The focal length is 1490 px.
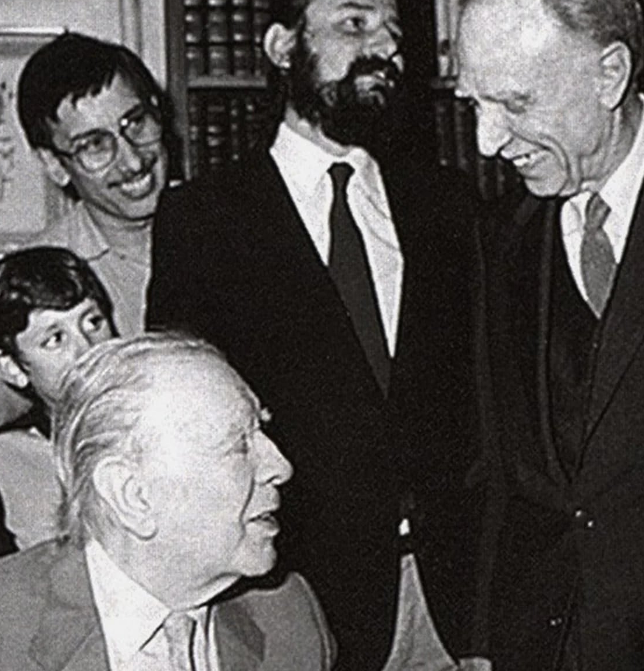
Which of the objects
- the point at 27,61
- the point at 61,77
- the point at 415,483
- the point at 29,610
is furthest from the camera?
the point at 27,61

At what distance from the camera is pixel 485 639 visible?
1939mm

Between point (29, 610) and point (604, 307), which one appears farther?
point (604, 307)

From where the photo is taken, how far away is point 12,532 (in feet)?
8.10

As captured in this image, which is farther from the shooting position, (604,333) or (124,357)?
(604,333)

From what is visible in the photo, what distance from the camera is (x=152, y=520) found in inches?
58.1

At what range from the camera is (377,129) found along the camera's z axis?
238cm

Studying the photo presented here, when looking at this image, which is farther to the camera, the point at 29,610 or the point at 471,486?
the point at 471,486

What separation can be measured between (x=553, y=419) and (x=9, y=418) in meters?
1.21

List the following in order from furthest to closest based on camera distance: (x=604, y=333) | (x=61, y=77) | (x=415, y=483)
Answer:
(x=61, y=77), (x=415, y=483), (x=604, y=333)

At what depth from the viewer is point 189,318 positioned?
7.53ft

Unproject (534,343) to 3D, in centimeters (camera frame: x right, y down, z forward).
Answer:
(27, 1, 187)

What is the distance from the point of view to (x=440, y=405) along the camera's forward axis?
7.37 feet

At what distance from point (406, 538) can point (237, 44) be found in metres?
1.70

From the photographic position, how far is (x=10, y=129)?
3.76 m

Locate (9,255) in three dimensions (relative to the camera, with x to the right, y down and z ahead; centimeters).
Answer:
(-54, -14, 254)

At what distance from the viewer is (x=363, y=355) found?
2.24 metres

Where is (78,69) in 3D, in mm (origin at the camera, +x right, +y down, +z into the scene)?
(-441, -481, 2704)

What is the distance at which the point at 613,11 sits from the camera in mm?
1804

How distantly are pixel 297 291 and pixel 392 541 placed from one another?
40cm

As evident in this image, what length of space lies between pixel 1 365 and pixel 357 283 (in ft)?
2.18

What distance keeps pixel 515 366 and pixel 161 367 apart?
1.91 ft

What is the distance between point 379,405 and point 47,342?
63 centimetres
